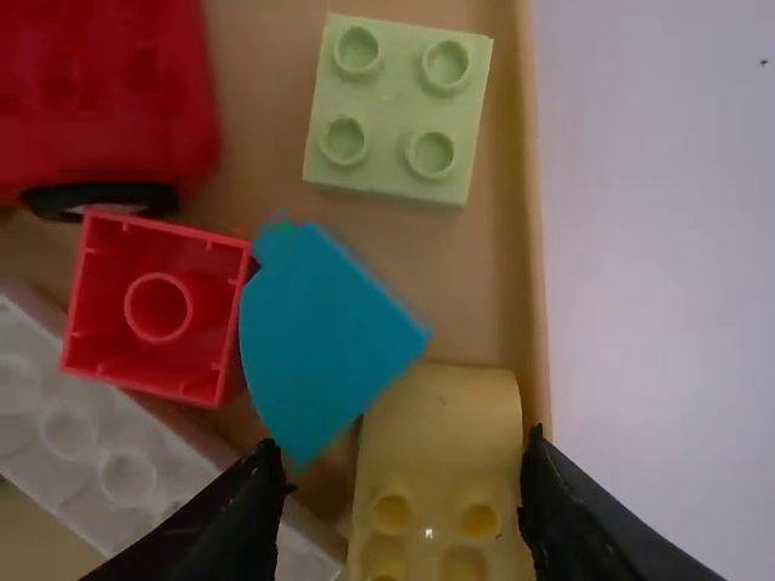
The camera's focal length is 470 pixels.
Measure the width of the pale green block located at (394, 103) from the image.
3.1 cm
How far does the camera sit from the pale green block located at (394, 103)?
8.9 cm
